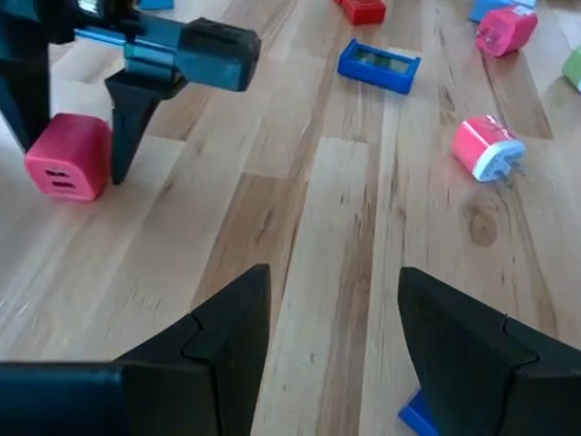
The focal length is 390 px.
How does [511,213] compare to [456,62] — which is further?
[456,62]

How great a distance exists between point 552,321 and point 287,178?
0.17 metres

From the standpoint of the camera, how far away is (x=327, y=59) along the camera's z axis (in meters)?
0.35

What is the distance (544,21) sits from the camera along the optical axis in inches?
16.82

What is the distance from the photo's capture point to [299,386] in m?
0.17

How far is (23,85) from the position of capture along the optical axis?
0.21m

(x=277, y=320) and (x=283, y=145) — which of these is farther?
(x=283, y=145)

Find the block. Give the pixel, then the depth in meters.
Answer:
(68, 154), 0.211 meters

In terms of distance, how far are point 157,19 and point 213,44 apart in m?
0.04

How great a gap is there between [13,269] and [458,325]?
0.712 ft

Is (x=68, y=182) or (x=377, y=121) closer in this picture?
(x=68, y=182)

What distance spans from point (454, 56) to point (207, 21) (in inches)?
10.51

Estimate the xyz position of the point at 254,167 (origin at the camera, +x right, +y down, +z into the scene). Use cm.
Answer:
(-2.3, -3.3, 25.8)

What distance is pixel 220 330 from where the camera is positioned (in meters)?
0.07

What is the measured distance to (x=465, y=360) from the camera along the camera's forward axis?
0.230 feet

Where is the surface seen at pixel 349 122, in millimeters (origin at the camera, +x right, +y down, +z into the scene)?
(44, -71, 293)

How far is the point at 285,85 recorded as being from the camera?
1.047 ft

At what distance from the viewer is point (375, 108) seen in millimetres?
306
